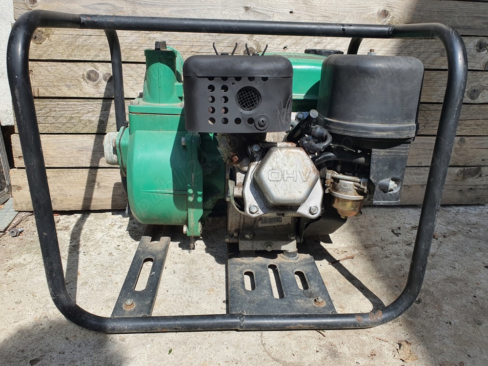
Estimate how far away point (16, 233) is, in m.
0.747
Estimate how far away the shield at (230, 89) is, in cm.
51.3
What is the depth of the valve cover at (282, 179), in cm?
52.7
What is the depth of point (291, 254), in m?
0.620
